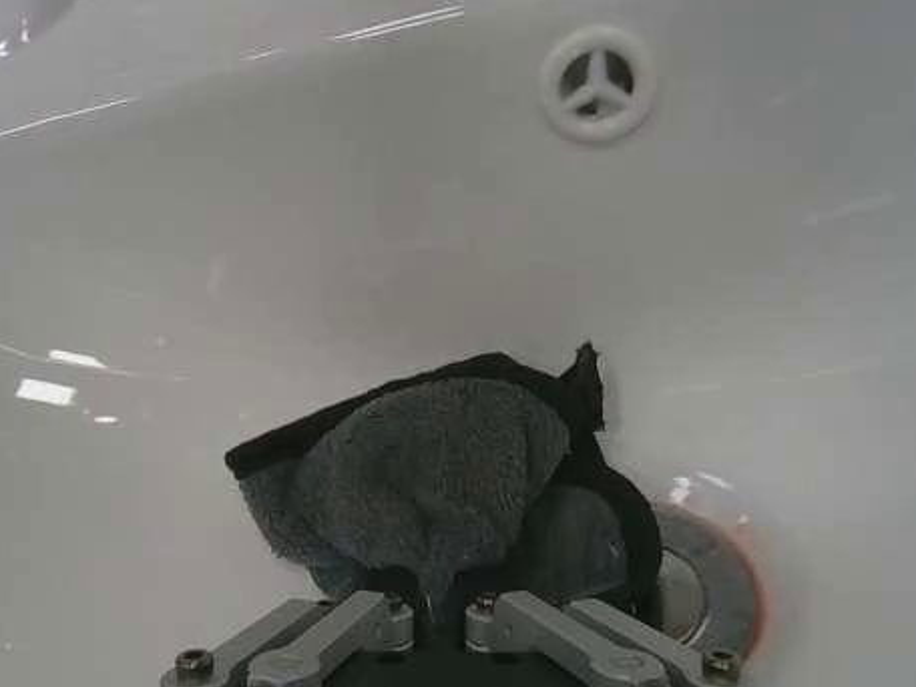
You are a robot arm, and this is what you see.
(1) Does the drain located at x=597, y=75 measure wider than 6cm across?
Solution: No
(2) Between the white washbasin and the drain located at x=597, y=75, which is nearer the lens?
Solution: The drain
